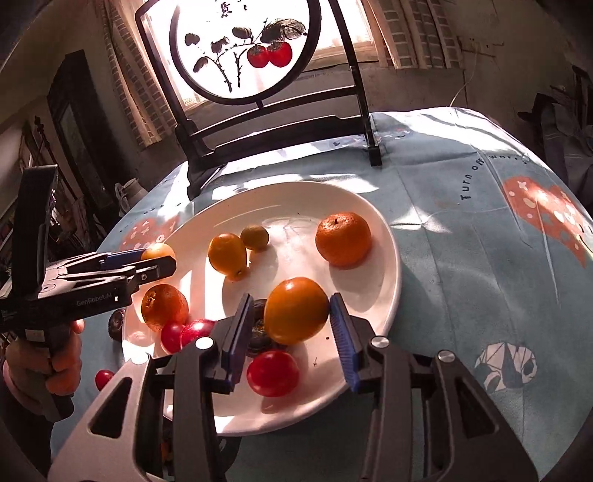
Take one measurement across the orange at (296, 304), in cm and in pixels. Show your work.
Actual size ≈ 3.5 cm
Endpoints: (296, 277), (296, 344)
Size in pixels = 344 − 277 = 67 px
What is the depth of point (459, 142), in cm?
26.3
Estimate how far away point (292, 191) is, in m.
0.256
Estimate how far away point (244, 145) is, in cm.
40.3
